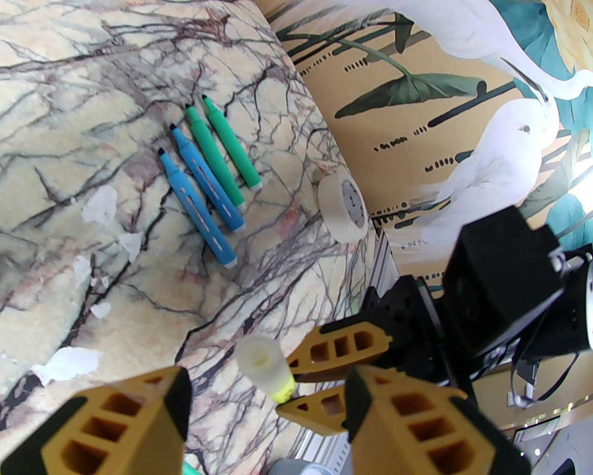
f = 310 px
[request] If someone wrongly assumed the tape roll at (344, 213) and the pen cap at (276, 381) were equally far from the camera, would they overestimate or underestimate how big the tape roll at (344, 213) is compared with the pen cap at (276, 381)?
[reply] underestimate
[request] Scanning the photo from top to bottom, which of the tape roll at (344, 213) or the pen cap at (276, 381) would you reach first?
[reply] the tape roll
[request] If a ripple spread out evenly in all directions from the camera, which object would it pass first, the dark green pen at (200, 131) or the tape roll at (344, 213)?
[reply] the dark green pen
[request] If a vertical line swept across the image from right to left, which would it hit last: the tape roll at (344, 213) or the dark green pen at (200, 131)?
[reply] the dark green pen
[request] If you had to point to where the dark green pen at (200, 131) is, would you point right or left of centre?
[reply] left
